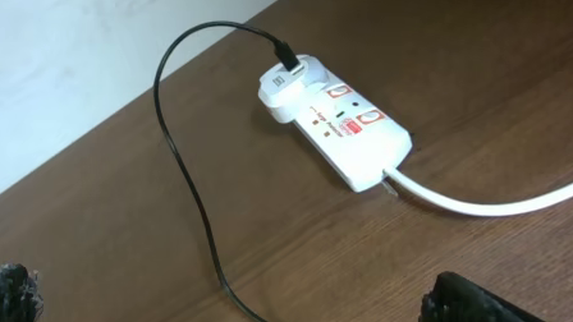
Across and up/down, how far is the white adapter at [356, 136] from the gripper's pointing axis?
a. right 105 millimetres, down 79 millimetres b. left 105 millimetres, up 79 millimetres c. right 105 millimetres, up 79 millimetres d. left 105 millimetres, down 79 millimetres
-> a.
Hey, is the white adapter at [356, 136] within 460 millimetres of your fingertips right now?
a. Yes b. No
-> a.
